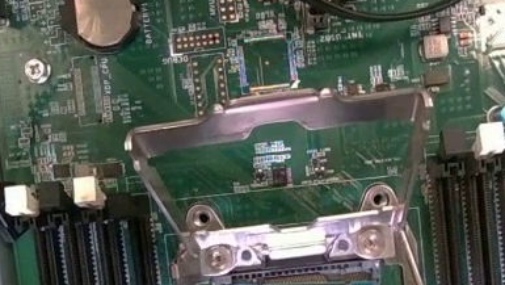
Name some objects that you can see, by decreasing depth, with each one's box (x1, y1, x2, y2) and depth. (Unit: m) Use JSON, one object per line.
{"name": "metal screw", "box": [25, 58, 51, 84], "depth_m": 0.163}
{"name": "metal screw", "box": [206, 246, 232, 272], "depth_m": 0.158}
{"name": "metal screw", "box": [357, 227, 386, 257], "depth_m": 0.155}

